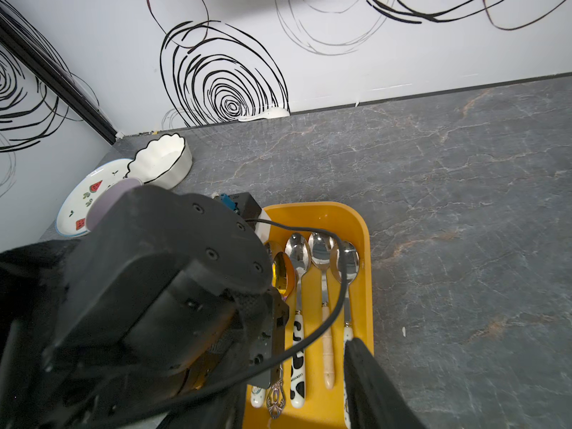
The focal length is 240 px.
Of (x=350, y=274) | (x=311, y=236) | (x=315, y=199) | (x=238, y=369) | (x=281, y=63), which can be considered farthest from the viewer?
(x=281, y=63)

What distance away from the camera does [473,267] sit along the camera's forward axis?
0.262 meters

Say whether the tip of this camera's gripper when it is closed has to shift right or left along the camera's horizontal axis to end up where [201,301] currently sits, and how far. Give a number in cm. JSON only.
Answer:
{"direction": "left", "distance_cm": 3.8}

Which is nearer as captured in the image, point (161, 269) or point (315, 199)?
point (161, 269)

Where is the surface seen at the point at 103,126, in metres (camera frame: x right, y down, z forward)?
(-0.547, -0.247, 0.744)

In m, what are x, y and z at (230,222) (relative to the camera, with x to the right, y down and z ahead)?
(-0.028, 0.004, 0.126)

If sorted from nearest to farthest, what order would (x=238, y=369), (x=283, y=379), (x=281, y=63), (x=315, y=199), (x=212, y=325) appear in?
(x=238, y=369) < (x=212, y=325) < (x=283, y=379) < (x=315, y=199) < (x=281, y=63)

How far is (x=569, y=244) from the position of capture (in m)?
0.245

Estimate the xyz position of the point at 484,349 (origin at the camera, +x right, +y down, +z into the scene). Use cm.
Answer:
(19.3, 12.1, 22.3)

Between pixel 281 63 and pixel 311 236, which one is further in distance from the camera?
pixel 281 63

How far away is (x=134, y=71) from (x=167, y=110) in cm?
10.0

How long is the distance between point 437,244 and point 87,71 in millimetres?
860

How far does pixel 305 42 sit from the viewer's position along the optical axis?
1.489 feet

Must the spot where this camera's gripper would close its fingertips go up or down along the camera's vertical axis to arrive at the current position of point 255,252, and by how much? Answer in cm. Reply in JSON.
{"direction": "up", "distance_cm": 3.2}

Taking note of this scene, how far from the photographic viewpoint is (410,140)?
0.387 metres

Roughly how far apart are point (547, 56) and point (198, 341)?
1.999 ft

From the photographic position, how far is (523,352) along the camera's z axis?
0.702 feet

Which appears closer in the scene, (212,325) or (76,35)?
(212,325)

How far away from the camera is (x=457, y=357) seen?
0.227m

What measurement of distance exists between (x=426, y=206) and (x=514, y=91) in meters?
0.255

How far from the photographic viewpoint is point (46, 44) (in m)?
0.602

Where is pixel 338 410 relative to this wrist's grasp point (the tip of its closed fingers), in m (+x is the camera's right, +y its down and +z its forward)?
(0.047, 0.128, 0.137)

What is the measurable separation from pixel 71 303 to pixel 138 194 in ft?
0.146

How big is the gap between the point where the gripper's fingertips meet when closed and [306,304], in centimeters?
21.0

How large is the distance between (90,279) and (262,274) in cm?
6.4

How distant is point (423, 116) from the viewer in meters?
0.407

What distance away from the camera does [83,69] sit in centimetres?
63.1
